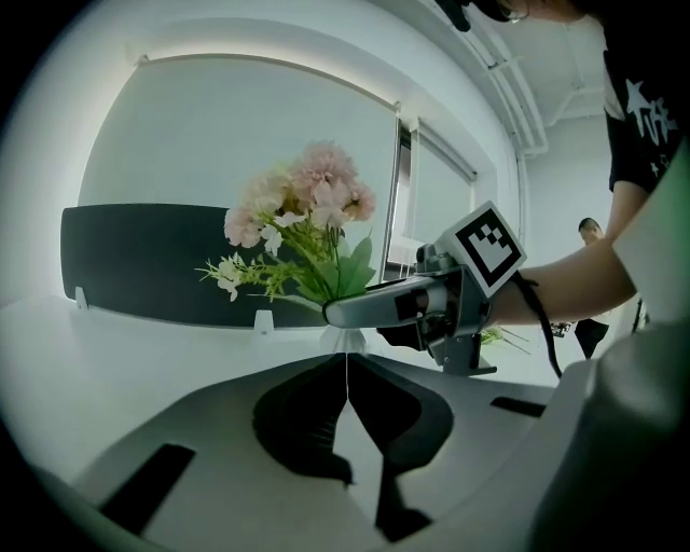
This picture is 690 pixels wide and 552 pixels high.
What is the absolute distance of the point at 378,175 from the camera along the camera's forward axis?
1.863 ft

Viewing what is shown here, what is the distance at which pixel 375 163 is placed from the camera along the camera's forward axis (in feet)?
1.814

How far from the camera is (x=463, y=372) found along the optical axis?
0.126 meters

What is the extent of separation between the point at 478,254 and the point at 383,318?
0.093 meters

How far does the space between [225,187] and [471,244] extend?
554mm

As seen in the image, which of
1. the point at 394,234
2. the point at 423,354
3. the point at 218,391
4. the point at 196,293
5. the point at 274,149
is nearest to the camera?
the point at 218,391

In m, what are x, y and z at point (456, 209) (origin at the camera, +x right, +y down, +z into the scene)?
(0.714, -0.424, 0.878)

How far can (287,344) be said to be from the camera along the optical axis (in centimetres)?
30.4

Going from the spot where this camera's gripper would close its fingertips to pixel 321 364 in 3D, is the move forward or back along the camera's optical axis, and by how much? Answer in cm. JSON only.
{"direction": "back", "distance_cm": 1.9}

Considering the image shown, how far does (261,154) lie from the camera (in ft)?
1.271

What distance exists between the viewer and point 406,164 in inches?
29.91

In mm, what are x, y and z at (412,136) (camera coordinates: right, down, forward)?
(356, -736, 664)

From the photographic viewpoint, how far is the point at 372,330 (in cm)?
43.3

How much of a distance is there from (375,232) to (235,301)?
509 millimetres

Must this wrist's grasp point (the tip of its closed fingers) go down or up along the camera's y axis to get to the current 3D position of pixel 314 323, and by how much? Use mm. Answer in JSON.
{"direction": "down", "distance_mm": 59}

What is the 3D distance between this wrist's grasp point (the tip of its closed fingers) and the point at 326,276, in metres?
0.070

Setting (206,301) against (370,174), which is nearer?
(206,301)

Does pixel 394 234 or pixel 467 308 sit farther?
pixel 394 234

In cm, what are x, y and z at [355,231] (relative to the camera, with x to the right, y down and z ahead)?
(3.7, -15.8, 56.3)

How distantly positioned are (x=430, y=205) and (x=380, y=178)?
36.2cm

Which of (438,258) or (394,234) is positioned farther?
(394,234)

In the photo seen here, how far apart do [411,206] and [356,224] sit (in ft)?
1.102

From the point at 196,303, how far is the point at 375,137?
795 millimetres

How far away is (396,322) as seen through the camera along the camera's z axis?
130mm

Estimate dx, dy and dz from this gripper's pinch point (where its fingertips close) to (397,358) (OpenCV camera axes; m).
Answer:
(0.101, 0.119, 0.198)

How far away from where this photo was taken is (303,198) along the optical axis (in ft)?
0.407

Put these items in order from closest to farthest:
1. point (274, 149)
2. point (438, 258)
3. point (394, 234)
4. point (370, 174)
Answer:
point (438, 258) < point (274, 149) < point (370, 174) < point (394, 234)
